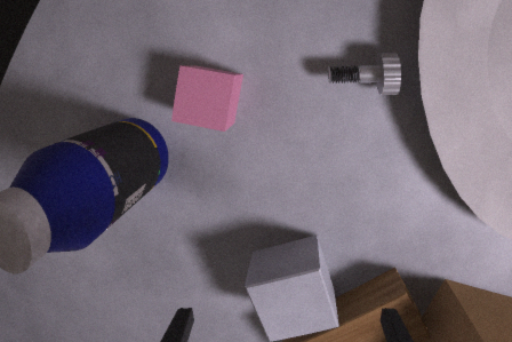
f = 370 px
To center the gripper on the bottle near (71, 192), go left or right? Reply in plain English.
Aligning the TCP with the bottle near (71, 192) requires a shift to the left.
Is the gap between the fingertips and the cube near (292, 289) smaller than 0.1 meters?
yes
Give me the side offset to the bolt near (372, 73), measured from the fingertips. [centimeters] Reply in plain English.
The left/right gap between the gripper fingers and the bolt near (372, 73) measures 4.6 centimeters to the right.
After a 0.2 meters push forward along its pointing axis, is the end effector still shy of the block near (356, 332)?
no
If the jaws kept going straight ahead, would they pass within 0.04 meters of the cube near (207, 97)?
no
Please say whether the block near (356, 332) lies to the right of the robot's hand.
yes
